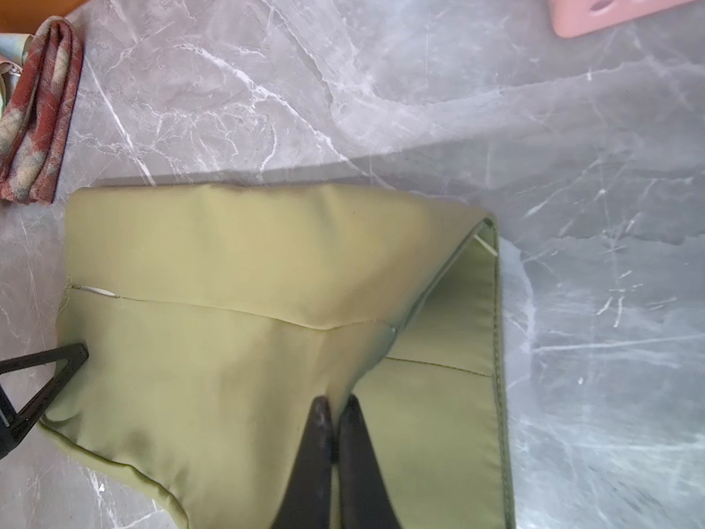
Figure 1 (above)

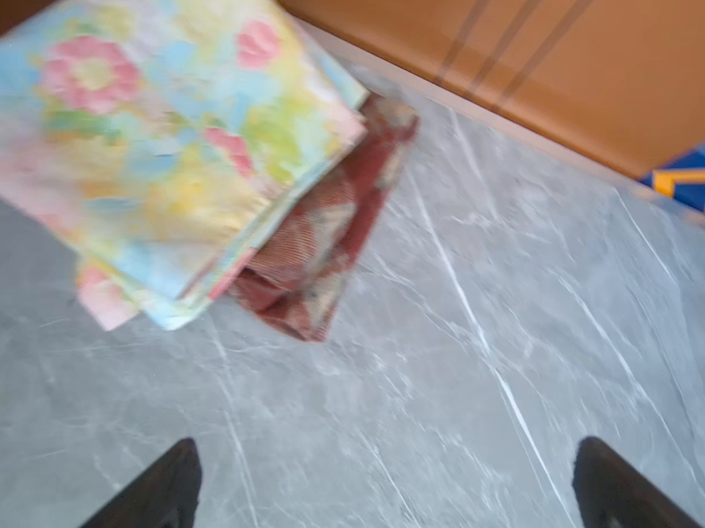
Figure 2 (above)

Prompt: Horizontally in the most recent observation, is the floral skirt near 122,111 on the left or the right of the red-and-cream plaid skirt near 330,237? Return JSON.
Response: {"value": "left"}

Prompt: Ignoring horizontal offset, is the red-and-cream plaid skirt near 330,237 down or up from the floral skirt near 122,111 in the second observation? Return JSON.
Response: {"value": "down"}

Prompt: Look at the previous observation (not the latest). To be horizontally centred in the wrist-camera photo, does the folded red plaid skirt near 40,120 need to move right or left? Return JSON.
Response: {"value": "right"}

